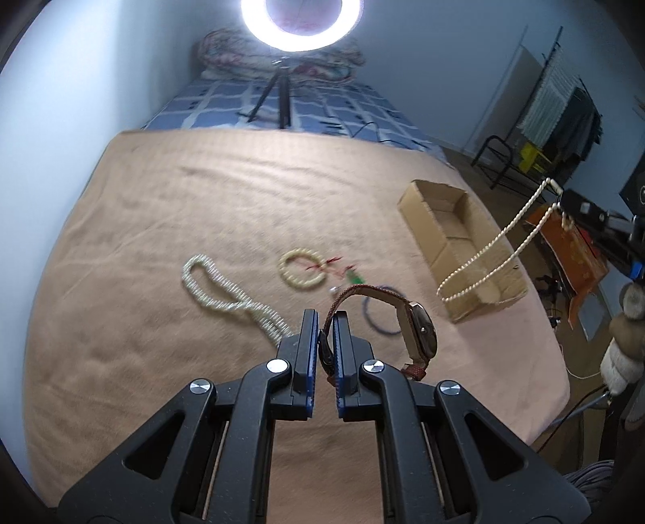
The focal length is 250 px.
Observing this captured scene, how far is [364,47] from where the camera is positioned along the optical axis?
3.872ft

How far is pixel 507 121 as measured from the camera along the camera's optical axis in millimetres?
1654

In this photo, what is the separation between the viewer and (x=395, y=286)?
341 mm

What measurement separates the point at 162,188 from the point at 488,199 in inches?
73.39

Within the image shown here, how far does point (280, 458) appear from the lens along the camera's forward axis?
0.178 m

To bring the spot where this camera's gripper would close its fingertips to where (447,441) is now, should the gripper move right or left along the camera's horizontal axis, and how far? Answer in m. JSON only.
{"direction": "right", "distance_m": 0.034}

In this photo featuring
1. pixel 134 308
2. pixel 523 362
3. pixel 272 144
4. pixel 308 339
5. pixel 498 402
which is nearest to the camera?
pixel 308 339

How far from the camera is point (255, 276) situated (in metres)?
0.298

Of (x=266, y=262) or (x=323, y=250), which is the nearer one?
(x=266, y=262)

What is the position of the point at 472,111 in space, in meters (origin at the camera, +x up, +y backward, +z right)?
(1.250, -1.611, 1.301)

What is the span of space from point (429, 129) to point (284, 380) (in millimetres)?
2218

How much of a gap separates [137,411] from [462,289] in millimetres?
421

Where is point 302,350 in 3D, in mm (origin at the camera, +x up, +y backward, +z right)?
(-36, -89, -8)

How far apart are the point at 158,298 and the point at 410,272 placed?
349mm

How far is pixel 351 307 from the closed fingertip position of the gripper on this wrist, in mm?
179

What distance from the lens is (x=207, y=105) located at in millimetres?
627

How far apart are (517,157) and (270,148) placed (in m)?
2.163

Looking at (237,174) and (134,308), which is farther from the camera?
(237,174)

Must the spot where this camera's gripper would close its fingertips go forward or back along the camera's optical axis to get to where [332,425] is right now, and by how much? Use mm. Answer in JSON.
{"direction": "forward", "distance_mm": 81}

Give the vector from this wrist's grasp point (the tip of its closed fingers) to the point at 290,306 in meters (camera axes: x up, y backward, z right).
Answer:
(-0.026, -0.154, -0.038)

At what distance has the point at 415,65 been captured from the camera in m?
1.298

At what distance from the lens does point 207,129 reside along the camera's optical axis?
19.07 inches

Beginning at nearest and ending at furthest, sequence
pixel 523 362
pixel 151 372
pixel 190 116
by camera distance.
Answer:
pixel 151 372, pixel 523 362, pixel 190 116

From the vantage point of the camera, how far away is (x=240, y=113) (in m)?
0.608

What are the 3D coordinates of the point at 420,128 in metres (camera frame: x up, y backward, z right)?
(1.049, -1.762, 0.808)

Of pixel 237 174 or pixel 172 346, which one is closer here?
pixel 172 346

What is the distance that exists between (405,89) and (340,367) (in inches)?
77.37
